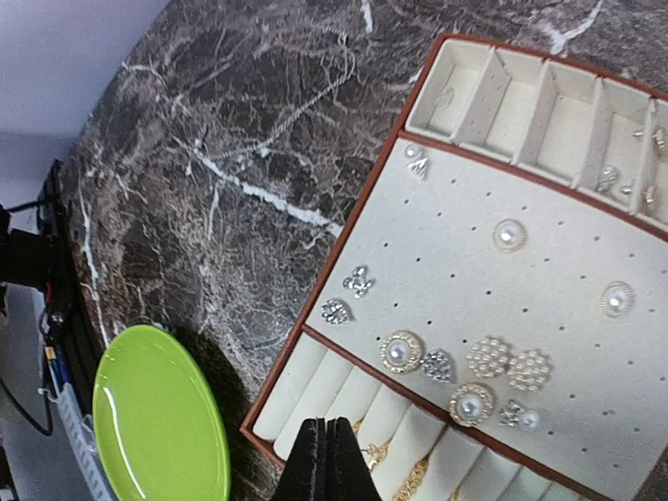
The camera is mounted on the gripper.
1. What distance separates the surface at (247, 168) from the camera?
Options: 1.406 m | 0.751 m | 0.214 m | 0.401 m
0.214 m
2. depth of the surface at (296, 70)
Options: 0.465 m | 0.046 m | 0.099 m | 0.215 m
0.215 m
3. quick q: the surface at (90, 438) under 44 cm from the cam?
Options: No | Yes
Yes
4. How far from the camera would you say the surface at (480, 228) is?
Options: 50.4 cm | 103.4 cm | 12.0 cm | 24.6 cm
12.0 cm
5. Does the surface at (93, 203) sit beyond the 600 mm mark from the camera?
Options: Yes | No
No
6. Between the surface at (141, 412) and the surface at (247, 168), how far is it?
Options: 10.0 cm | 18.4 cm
18.4 cm
